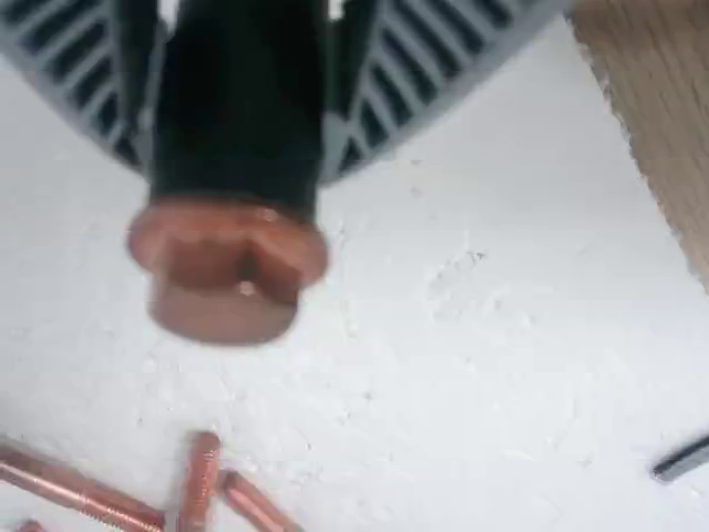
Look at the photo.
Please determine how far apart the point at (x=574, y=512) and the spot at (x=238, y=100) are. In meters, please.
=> about 0.208 m
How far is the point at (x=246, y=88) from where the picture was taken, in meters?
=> about 0.101 m
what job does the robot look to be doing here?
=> picking up copper-coloured bolts
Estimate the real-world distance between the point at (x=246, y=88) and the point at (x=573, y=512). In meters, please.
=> about 0.208 m
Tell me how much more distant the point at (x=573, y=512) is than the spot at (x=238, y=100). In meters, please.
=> about 0.107 m
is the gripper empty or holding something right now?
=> holding something
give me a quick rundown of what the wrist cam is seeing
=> A dark gripper with grey ribbed parts comes in from the top, with a blurry copper-coloured flanged piece at its tip. Below is a scuffed white surface with several copper-coloured threaded pieces at the bottom left. A wood-look surface shows at the top right, and a small dark object pokes in at the right edge.
